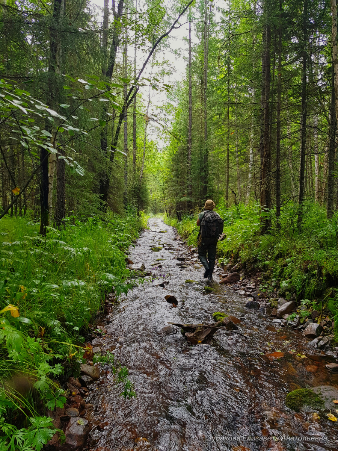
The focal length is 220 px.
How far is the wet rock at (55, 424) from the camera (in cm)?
205.7
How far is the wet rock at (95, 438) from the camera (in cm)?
212.5
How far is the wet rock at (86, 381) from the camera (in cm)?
277.0
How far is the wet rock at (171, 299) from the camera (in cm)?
530.1
